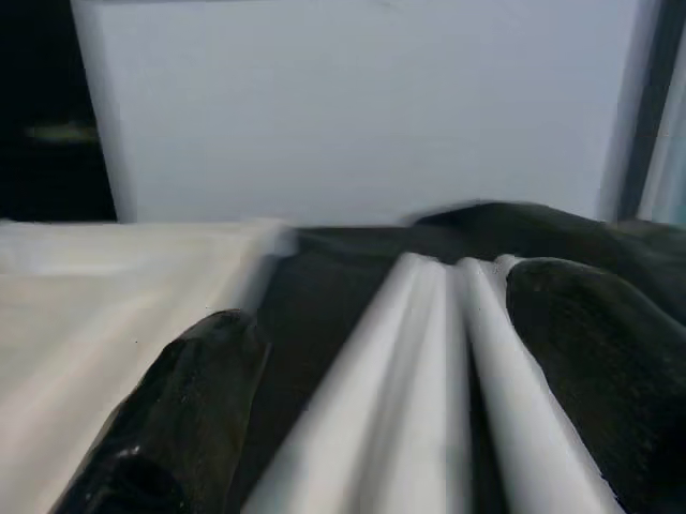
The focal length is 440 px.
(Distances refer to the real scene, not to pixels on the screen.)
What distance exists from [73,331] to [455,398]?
212 mm

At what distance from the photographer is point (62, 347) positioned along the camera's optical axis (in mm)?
227

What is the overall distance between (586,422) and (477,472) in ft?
0.406

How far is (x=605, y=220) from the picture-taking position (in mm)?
671

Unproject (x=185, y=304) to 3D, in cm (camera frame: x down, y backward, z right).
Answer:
(3.5, -28.7, -10.4)

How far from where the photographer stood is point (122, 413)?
0.206ft

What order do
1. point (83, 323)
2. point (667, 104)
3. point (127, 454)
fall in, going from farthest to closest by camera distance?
1. point (667, 104)
2. point (83, 323)
3. point (127, 454)

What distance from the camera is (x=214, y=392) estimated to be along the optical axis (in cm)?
7.5

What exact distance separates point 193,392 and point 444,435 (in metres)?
0.142

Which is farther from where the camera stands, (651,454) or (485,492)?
(485,492)

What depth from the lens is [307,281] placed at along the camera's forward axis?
40.1cm

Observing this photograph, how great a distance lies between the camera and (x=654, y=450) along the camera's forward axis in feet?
0.198

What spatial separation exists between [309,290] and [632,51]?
1.866ft

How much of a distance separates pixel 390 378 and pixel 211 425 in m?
0.161

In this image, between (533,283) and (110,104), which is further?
(110,104)

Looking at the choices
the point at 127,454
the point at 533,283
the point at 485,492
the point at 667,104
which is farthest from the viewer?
the point at 667,104

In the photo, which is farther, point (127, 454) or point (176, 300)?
point (176, 300)

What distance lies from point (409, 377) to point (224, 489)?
162 millimetres

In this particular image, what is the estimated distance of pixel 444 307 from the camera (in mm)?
329

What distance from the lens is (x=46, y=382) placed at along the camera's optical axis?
0.642ft

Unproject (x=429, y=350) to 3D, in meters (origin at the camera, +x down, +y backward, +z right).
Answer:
(0.058, -0.257, 0.051)

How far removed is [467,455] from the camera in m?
0.186

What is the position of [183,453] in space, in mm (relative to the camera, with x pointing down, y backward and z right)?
(30, -64, -23)
